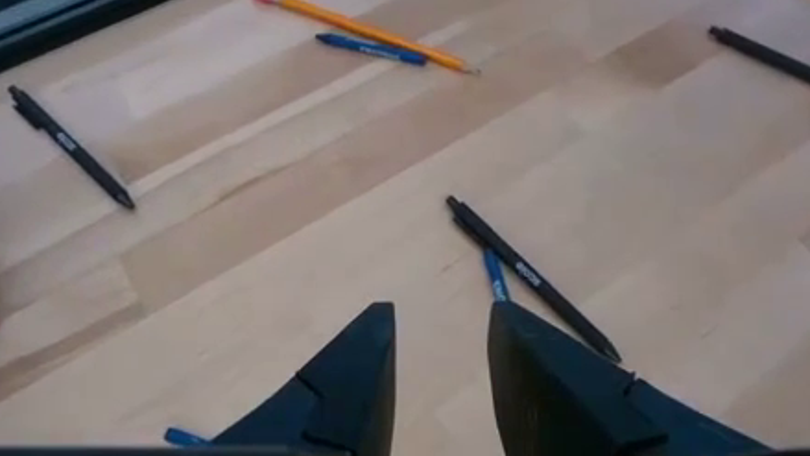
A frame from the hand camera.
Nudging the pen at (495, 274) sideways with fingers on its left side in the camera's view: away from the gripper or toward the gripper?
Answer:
away from the gripper
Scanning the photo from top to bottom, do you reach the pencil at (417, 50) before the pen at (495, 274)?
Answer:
yes
